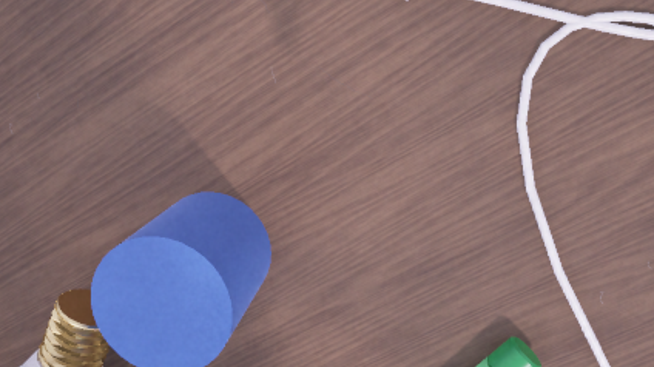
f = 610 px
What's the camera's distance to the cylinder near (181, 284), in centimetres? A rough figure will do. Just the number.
19
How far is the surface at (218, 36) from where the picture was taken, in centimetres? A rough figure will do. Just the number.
22
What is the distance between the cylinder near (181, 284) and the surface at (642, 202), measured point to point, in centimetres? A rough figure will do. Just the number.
16
